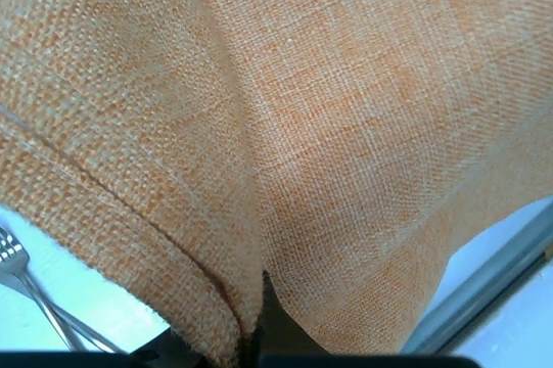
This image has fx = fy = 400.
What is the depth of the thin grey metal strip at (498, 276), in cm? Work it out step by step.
Actual span ≈ 3.5 cm
Edges: (486, 262), (507, 285)
Span in pixels = √((507 - 486)² + (285 - 262)²) = 31 px
Depth = focal length · actual span / span in pixels = 400 · 3.5 / 31 = 45.2 cm
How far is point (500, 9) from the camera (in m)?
0.20
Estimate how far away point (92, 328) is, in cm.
38.3
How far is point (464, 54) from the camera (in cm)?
19.6
